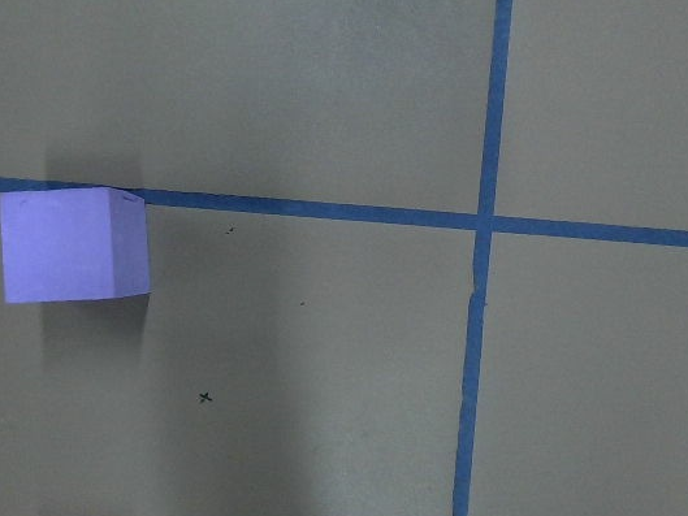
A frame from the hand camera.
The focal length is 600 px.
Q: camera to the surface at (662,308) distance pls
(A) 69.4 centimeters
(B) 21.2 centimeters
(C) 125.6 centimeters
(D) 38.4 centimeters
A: (D)
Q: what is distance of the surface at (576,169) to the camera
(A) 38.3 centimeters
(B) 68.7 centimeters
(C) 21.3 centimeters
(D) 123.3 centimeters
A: (A)
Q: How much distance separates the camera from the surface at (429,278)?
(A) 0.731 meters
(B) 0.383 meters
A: (B)
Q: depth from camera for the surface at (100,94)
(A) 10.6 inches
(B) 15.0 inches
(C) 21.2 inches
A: (B)
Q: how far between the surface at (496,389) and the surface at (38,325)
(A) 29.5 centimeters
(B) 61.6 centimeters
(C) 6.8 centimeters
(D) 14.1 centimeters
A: (A)
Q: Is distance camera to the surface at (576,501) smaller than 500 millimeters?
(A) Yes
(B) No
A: (A)
